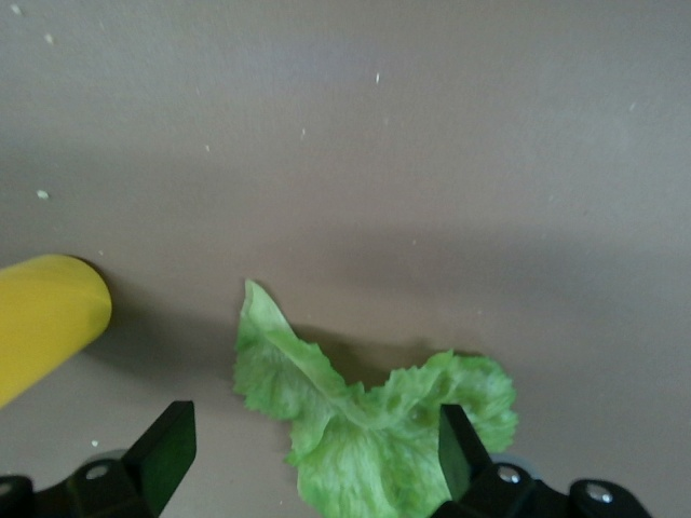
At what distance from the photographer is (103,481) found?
0.10m

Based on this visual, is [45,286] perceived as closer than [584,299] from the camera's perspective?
Yes

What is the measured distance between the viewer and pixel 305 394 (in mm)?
211

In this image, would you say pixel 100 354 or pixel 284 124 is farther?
pixel 100 354

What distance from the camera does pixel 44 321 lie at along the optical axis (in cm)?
16.4

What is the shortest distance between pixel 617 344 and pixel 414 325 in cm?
10.5

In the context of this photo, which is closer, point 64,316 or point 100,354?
point 64,316

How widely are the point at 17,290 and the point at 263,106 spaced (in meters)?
0.12

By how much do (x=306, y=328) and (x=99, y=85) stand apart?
0.14 m

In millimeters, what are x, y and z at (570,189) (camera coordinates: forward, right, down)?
(193, 104, -33)

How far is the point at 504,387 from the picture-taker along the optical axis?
214 millimetres

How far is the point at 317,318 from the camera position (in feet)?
0.69

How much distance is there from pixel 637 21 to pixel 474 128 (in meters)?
0.08

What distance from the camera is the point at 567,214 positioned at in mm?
196

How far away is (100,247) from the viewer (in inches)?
7.92

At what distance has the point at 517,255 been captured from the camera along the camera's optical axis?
201 mm

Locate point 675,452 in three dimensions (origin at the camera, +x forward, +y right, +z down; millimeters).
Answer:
(228, 180, 105)

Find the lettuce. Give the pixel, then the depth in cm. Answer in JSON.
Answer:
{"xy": [356, 432], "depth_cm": 21.5}
